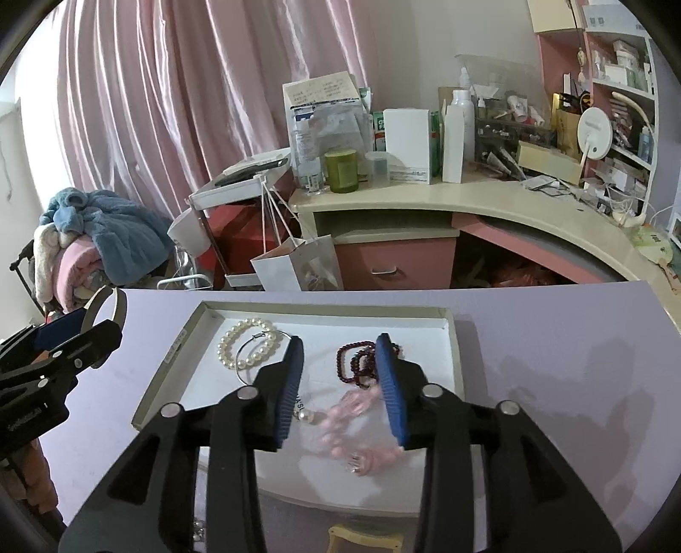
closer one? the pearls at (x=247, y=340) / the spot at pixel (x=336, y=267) pearls at (x=247, y=340)
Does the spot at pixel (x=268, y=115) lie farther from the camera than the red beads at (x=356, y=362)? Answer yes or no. yes
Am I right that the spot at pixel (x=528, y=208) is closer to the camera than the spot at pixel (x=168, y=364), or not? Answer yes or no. no
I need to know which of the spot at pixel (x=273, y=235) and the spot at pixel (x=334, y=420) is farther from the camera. spot at pixel (x=273, y=235)
